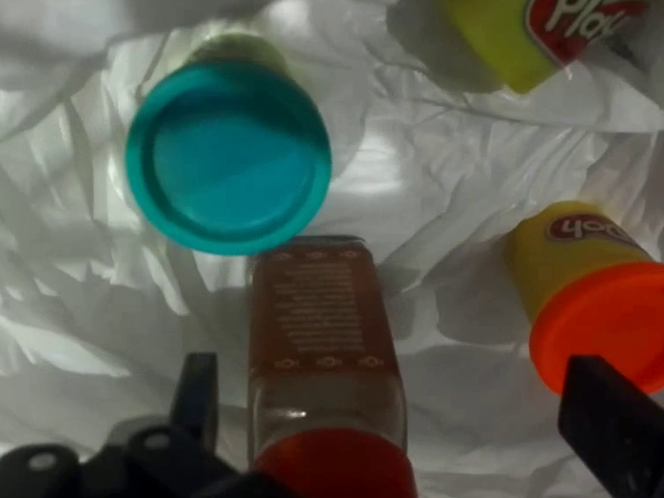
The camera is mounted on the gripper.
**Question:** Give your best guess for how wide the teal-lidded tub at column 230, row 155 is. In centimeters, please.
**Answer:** 5.0 cm

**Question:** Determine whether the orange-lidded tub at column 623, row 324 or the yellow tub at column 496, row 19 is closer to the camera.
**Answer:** the yellow tub

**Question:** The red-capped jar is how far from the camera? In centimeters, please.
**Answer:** 18.5 cm

